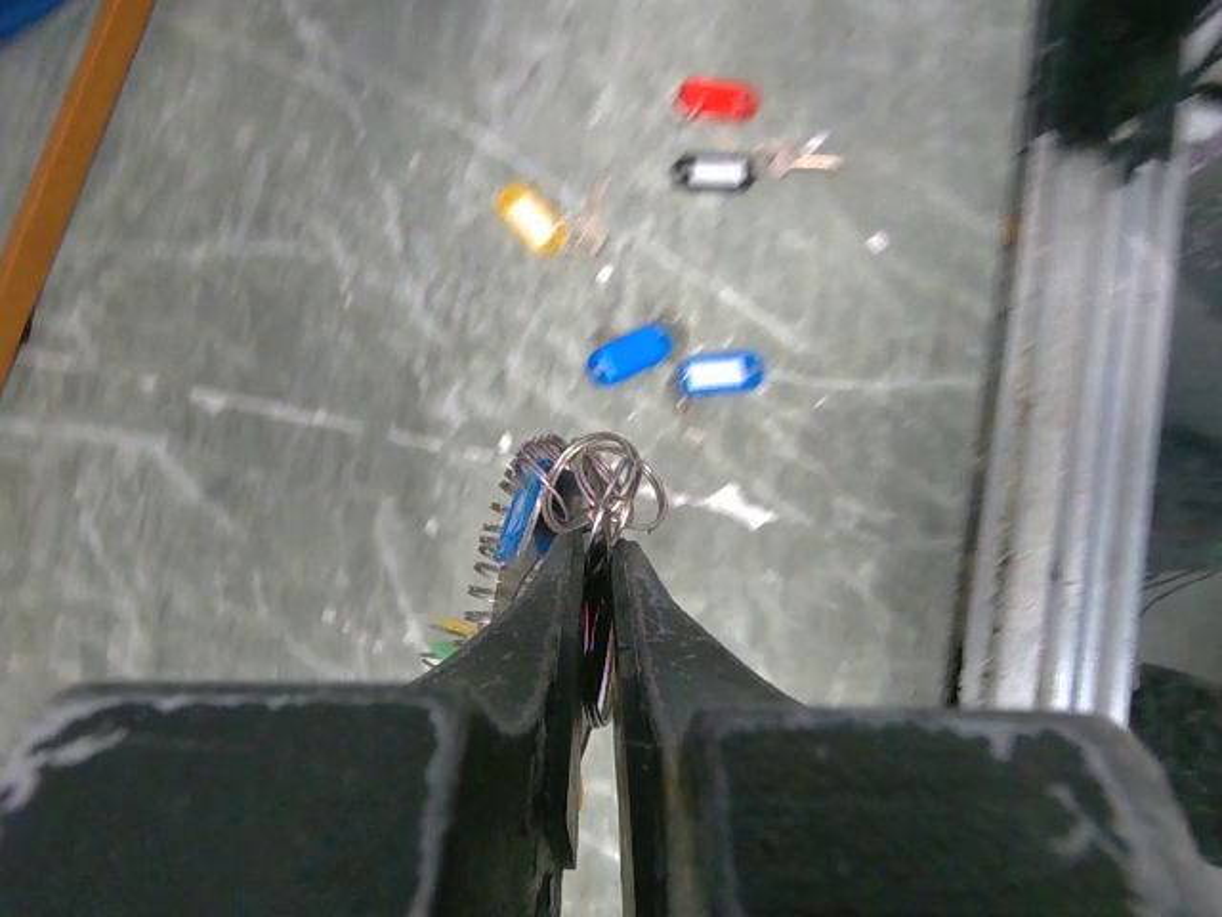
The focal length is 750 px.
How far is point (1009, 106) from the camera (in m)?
0.45
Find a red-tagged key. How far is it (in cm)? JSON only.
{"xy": [701, 100], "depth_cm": 44.2}
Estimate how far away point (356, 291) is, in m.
0.42
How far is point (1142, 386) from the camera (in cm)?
42.2
